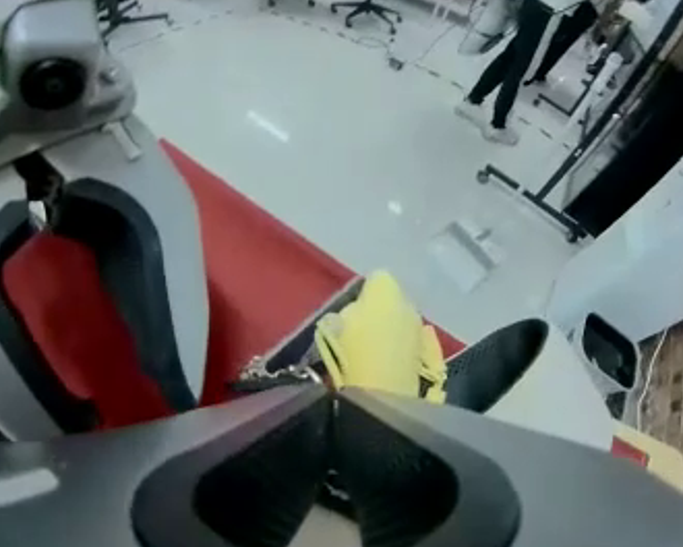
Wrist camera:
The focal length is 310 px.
Depth check: is point [137, 40] in front of point [506, 367] from the camera's point of view?
(a) No
(b) Yes
(a) No
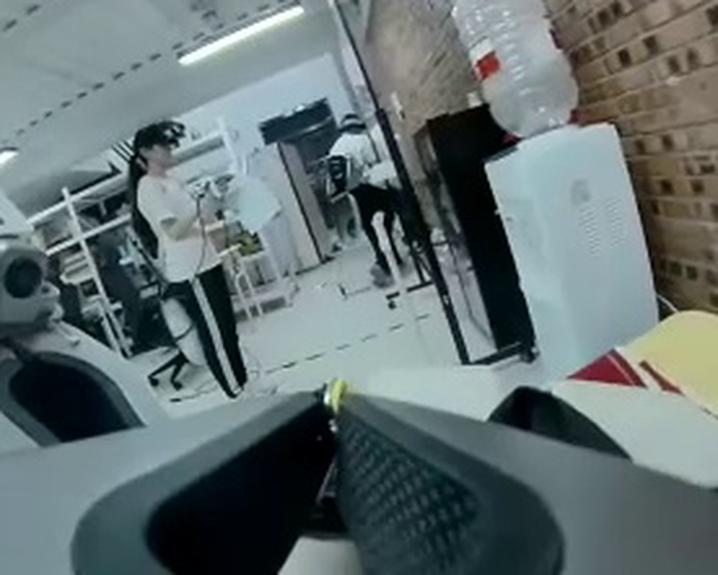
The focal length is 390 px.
Depth check: is point [413, 358] in front of point [322, 335] from the camera's point of view?
(a) No
(b) Yes
(b) Yes
